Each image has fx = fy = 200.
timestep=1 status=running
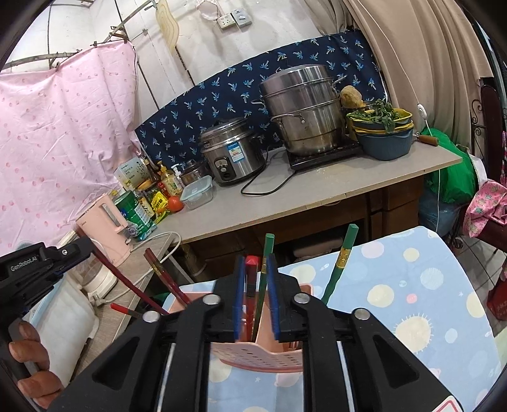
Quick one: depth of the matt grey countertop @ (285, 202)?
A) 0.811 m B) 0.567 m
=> B
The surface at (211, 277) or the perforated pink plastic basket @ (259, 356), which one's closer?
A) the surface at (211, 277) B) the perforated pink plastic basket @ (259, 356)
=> B
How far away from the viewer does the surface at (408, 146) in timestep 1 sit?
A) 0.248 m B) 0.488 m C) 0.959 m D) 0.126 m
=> B
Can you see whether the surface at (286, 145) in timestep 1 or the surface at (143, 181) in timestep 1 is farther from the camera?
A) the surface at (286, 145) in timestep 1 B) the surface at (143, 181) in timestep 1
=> B
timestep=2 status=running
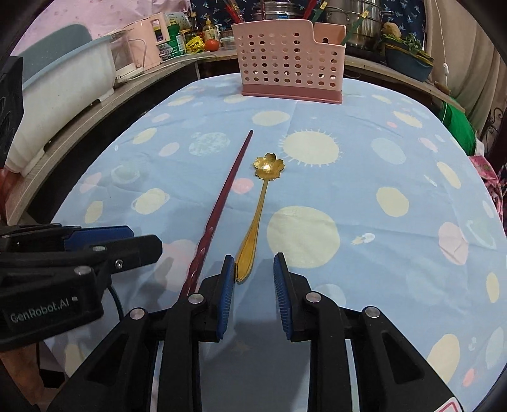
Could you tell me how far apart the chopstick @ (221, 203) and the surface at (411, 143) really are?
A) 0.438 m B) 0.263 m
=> B
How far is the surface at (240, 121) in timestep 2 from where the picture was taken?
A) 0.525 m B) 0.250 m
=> B
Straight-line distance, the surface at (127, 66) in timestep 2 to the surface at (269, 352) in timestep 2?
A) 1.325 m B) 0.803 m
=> B
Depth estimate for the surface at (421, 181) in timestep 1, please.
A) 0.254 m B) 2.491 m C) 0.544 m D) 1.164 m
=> C
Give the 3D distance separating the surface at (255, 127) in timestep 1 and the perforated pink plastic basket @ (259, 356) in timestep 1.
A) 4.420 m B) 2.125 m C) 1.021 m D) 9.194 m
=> C
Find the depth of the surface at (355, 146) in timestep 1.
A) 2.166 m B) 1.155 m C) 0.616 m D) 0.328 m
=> C
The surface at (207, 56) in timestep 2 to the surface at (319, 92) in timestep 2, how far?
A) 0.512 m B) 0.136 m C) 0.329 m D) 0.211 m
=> A
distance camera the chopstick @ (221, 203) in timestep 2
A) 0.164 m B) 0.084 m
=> A
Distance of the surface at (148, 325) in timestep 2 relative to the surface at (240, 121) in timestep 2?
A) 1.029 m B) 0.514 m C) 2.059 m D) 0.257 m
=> D
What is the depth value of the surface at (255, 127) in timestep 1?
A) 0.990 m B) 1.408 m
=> A
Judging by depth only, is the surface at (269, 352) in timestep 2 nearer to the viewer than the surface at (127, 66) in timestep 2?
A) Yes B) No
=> A
